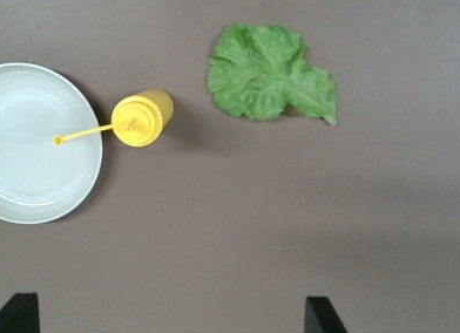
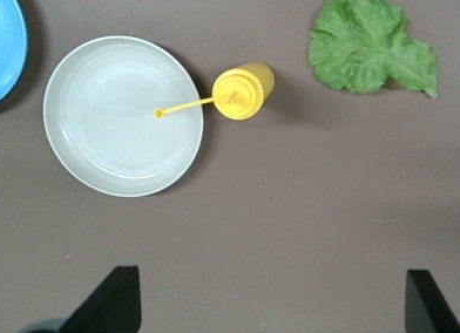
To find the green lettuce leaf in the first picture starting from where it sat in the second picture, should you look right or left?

left

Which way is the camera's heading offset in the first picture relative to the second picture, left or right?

right

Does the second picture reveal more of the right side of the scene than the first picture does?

no

